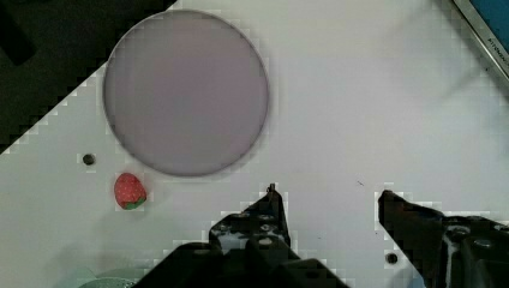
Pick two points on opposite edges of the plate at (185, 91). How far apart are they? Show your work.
Physical span ~ 21.4 cm
Opposite edges: (103, 93), (268, 93)
Apparent span = 268 - 103 = 165 px
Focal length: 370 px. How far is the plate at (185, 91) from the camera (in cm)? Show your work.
Distance = focal length * physical span / apparent span = 370 * 21.4 / 165 = 48.0 cm
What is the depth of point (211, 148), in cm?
50.0
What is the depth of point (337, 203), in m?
0.524
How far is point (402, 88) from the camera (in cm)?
52.3
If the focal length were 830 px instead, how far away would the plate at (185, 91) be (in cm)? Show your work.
Distance = focal length * physical span / apparent span = 830 * 21.4 / 165 = 107.6 cm
